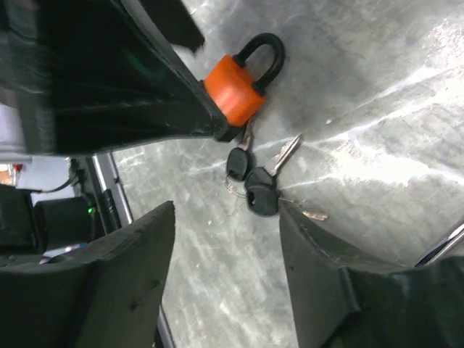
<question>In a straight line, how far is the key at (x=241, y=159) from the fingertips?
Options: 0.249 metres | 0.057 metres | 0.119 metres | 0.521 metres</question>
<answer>0.057 metres</answer>
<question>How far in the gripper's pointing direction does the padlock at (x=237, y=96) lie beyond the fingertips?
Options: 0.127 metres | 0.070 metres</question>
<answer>0.070 metres</answer>
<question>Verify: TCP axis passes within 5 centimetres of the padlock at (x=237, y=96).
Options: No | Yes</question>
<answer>Yes</answer>
